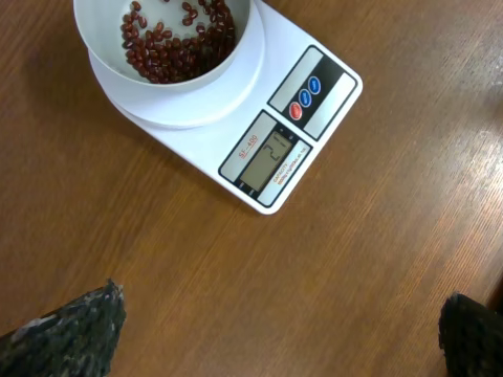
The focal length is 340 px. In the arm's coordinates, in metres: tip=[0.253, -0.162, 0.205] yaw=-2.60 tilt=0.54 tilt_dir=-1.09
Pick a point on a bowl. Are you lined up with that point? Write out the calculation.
Bowl: pixel (109, 48)
Where the gripper would land: (277, 245)
Gap right in the image ≈ -0.127 m
Gap up in the image ≈ 0.150 m
Image right, in the arm's axes = (cos(yaw), sin(yaw)) = (cos(-2.60), sin(-2.60)) = (-0.857, -0.516)
Image up, in the arm's axes = (-sin(yaw), cos(yaw)) = (0.516, -0.857)
Move = gap right × image right + gap up × image up = -0.127 × (-0.857, -0.516) + 0.150 × (0.516, -0.857) = (0.186, -0.063) m
New position = tip + move = (0.253, -0.162) + (0.186, -0.063) = (0.439, -0.225) m
Distance to move = √(0.186² + (-0.063)²) = 0.196 m
Lined up (within 0.02 m)? 0.196 ≥ 0.02, so no
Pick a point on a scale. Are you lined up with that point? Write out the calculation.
Scale: pixel (248, 127)
Where the gripper would land: (277, 245)
Gap right in the image ≈ -0.026 m
Gap up in the image ≈ 0.103 m
Image right, in the arm's axes = (cos(yaw), sin(yaw)) = (cos(-2.60), sin(-2.60)) = (-0.857, -0.516)
Image up, in the arm's axes = (-sin(yaw), cos(yaw)) = (0.516, -0.857)
Move = gap right × image right + gap up × image up = -0.026 × (-0.857, -0.516) + 0.103 × (0.516, -0.857) = (0.075, -0.075) m
New position = tip + move = (0.253, -0.162) + (0.075, -0.075) = (0.328, -0.237) m
Distance to move = √(0.075² + (-0.075)²) = 0.106 m
Lined up (within 0.02 m)? 0.106 ≥ 0.02, so no
